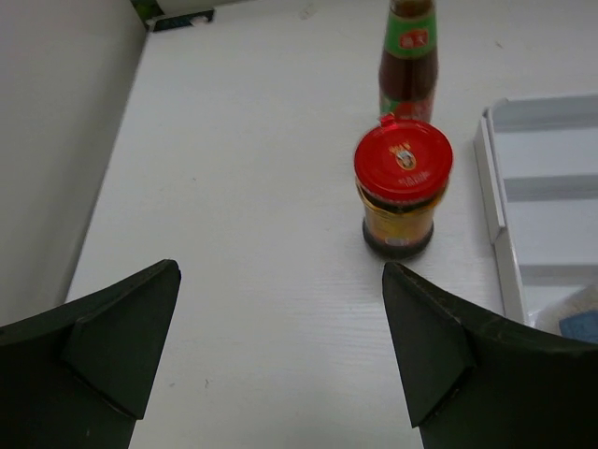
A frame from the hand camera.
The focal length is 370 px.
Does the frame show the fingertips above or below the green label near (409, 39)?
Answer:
below
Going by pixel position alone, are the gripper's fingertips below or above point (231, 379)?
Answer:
above
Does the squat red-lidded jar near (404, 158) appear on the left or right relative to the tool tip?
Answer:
right
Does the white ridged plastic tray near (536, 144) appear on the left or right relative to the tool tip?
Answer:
right
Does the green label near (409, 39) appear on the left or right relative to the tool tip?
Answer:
right
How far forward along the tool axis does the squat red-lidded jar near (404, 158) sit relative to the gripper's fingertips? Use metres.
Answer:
0.112 m
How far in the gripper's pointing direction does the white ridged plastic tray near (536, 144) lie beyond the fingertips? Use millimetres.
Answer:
216 mm
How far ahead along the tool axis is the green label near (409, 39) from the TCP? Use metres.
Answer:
0.210 m
